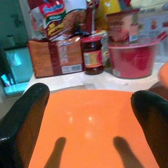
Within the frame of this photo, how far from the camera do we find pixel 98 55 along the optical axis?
412 millimetres

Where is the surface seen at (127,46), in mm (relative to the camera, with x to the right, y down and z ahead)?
(99, -87, 329)

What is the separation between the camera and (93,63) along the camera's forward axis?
1.369 feet

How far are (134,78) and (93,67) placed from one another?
122mm

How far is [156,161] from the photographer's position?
0.257 ft

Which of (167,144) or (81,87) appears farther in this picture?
(81,87)

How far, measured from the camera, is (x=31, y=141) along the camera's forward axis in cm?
7.1

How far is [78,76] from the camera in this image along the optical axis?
0.44 metres

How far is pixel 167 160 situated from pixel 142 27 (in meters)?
0.44

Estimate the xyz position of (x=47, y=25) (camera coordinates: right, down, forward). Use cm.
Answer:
(-10.8, -17.2, 41.7)

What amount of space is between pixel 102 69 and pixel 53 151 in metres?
0.31

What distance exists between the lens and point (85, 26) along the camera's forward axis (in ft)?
1.39

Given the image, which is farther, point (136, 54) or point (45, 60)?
point (45, 60)

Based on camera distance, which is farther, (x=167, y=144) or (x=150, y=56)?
(x=150, y=56)

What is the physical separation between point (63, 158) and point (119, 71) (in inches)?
10.62

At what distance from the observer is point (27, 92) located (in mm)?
84

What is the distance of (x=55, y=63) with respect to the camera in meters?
0.45

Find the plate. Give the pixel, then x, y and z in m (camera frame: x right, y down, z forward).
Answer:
(86, 119), at (0.003, 0.053, 0.216)
